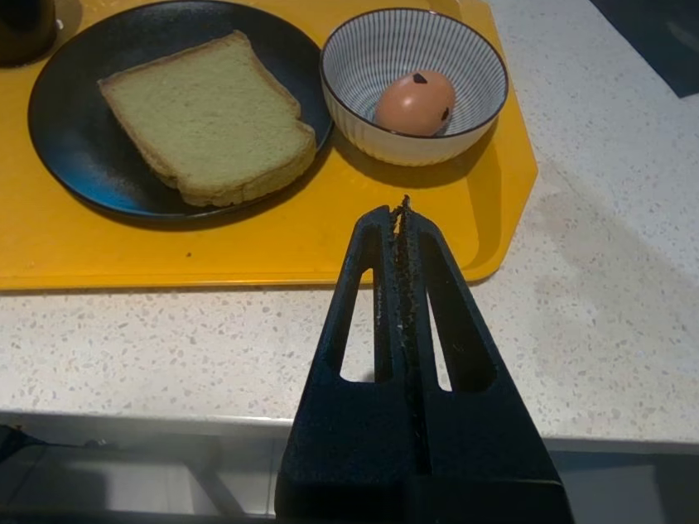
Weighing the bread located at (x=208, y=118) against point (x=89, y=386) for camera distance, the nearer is point (x=89, y=386).
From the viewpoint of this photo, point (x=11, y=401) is 0.279 meters away.
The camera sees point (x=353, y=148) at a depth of 0.375 meters.
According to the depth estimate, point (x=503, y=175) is 0.342 meters from the camera.
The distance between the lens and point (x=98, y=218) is 0.331 meters.
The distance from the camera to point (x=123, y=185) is 0.327 meters.
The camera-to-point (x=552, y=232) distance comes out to 0.358 meters.
